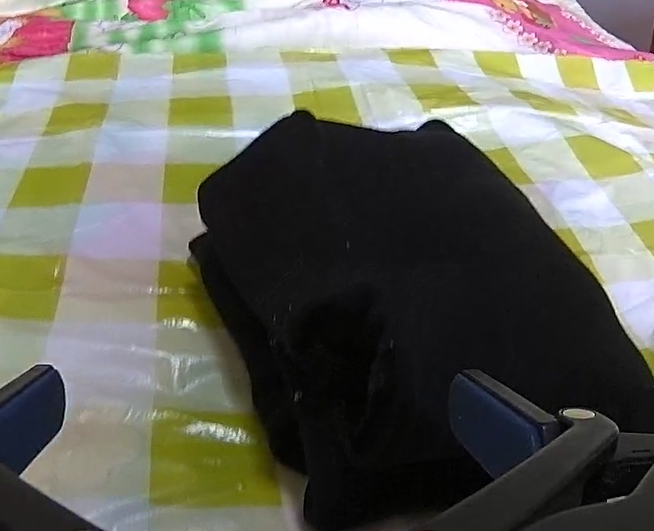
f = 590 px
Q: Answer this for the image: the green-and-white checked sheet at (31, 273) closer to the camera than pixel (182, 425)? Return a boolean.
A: false
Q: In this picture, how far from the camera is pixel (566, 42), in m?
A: Depth: 0.674 m.
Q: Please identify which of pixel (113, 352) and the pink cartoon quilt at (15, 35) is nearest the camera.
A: Closer: pixel (113, 352)
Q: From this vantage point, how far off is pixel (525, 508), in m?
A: About 0.071 m.
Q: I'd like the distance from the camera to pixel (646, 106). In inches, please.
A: Looks like 25.0 in.
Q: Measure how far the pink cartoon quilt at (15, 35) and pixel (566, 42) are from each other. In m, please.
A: 0.686 m or so.
